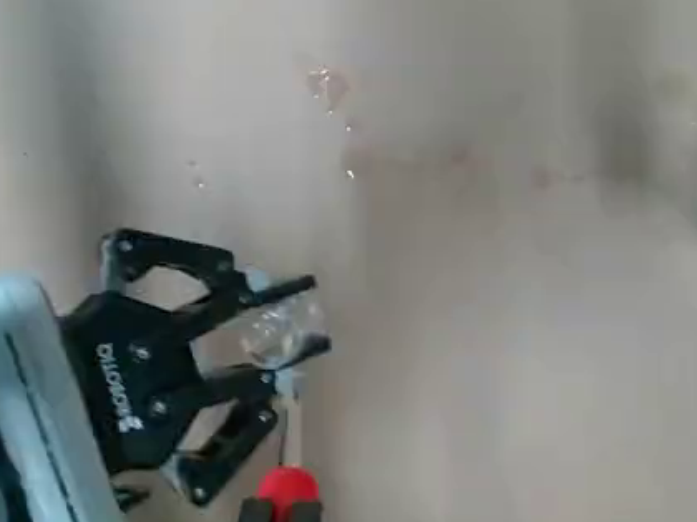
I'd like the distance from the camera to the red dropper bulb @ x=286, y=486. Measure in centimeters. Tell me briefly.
From the viewpoint of this photo, the red dropper bulb @ x=286, y=486 is 15.0 centimeters away.

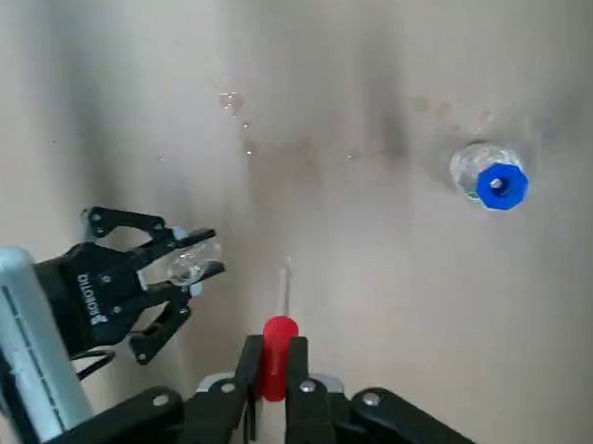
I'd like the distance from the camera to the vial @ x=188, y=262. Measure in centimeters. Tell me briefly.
From the viewpoint of this photo, the vial @ x=188, y=262 is 26.5 centimeters away.

